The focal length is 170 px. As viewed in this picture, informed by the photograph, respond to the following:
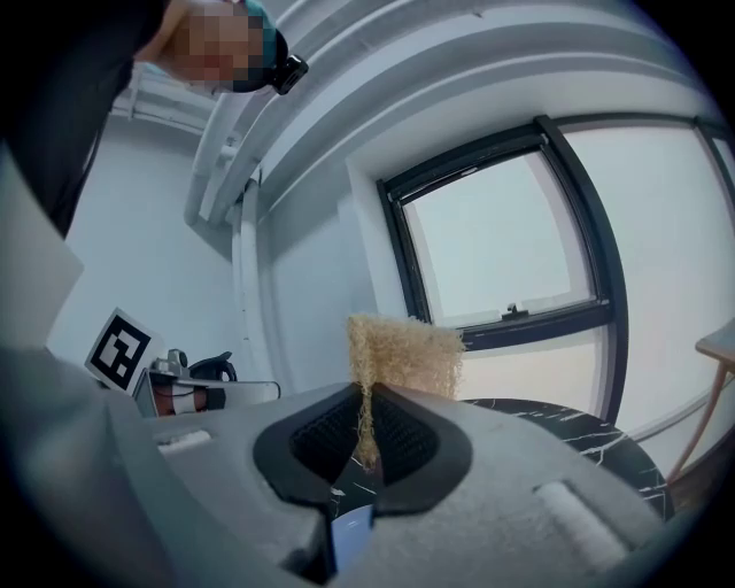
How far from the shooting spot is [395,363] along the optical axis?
0.102 meters

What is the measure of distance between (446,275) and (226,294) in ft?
4.713

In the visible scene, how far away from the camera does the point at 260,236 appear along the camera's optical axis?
3.435 feet

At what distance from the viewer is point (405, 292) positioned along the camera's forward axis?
0.817m

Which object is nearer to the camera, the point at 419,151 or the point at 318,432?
the point at 318,432

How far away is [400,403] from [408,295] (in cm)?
75.7

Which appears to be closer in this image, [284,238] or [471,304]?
[471,304]

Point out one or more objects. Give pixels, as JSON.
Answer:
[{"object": "tan sponge", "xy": [404, 356]}, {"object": "window", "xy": [505, 240]}]

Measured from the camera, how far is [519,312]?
2.005 feet

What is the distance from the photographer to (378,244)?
717mm

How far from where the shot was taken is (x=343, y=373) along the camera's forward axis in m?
0.741

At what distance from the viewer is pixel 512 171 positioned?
56.2cm

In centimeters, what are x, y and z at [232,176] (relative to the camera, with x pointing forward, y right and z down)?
(71.7, -77.1, -67.3)

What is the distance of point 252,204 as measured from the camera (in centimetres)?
86.9

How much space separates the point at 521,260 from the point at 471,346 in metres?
0.446

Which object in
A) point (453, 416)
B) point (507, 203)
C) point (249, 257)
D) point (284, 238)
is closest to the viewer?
point (453, 416)

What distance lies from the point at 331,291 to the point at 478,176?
88.3 cm

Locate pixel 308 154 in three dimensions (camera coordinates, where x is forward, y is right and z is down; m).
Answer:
(0.797, -0.343, -0.797)
